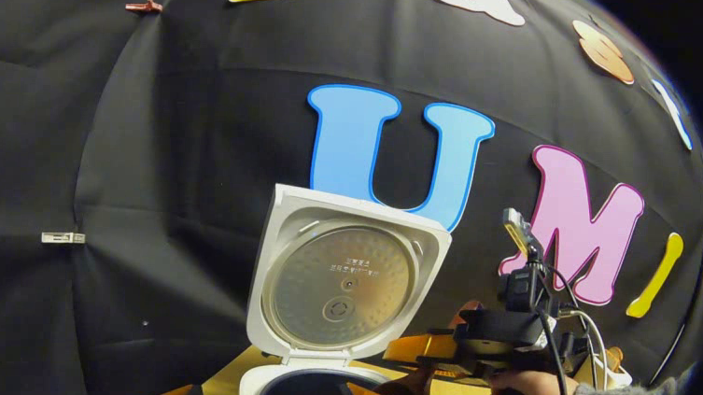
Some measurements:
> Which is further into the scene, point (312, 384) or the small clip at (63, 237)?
I think the small clip at (63, 237).
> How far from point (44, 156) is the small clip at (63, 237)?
That's roughly 19.9 centimetres.
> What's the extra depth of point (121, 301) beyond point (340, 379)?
Close to 15.5 centimetres.
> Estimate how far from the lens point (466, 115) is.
50.4 centimetres from the camera.
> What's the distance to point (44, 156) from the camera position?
Depth: 33.7 centimetres.
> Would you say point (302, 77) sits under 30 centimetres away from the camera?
No
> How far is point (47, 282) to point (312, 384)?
Estimated: 56.5 centimetres.
